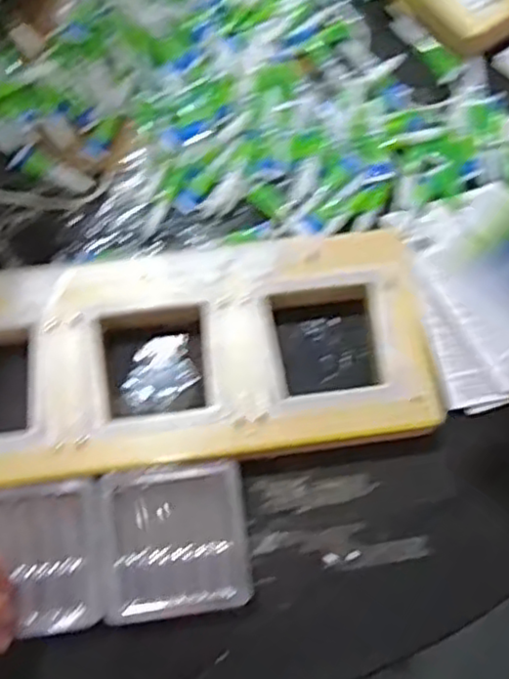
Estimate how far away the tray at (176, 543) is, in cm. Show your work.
Opposite edges: (176, 466), (176, 618)
Real size ≈ 11.1 cm
Size in the image = 618 − 466 = 152 px
Focal length ≈ 690 px
Distance = focal length × real size ÷ size in the image = 690 × 11.1 ÷ 152 = 50.4 cm
